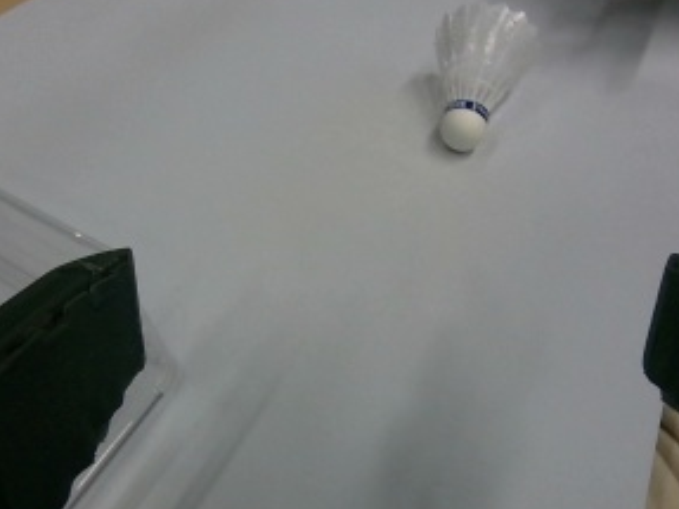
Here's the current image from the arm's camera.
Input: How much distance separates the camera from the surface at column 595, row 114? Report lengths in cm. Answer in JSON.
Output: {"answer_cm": 31.9}
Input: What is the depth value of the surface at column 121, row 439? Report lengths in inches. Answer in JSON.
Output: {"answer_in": 8.0}
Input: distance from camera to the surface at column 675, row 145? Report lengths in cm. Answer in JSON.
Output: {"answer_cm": 30.2}
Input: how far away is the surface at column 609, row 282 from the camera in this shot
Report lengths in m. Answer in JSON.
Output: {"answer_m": 0.245}
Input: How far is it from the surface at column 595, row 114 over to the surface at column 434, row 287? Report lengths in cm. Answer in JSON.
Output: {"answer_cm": 17.2}
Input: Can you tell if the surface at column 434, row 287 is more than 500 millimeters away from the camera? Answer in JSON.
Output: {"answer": false}
